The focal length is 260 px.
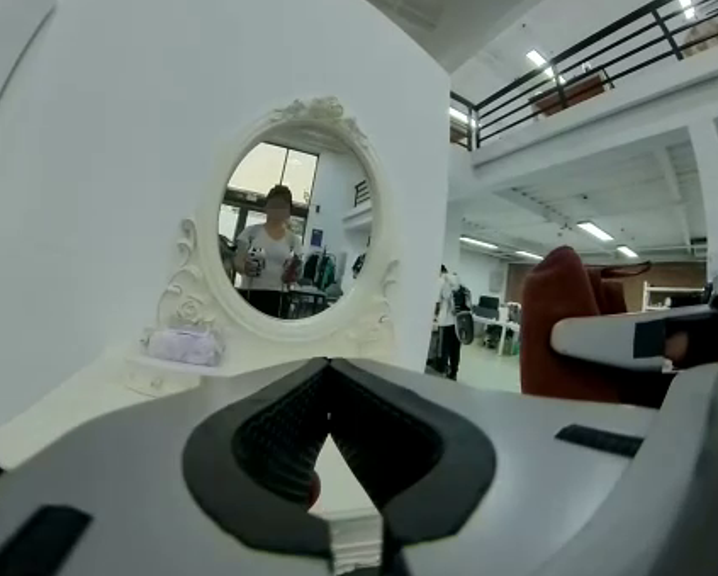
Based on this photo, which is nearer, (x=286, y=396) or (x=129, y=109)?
(x=286, y=396)

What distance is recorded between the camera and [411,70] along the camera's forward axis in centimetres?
71.3

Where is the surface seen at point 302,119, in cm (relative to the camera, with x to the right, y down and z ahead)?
(-13.8, -43.2, 55.5)

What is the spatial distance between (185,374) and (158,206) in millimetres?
381

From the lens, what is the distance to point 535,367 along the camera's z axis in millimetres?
172

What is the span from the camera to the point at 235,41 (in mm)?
448

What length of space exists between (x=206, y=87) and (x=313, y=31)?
15.74 inches

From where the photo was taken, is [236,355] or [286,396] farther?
[236,355]

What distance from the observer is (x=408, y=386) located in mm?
92

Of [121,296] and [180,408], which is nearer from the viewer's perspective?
[180,408]

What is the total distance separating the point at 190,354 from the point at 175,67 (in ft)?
2.357

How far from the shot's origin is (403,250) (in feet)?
2.469

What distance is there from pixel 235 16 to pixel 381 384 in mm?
954

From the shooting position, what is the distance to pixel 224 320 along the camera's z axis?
1.809 ft

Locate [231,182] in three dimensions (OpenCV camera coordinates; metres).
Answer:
(-0.309, -0.250, 0.535)

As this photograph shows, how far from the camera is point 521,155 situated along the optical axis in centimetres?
214.5

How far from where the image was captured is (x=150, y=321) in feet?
1.595

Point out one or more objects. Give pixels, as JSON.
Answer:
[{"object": "mirror", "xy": [284, 233]}]
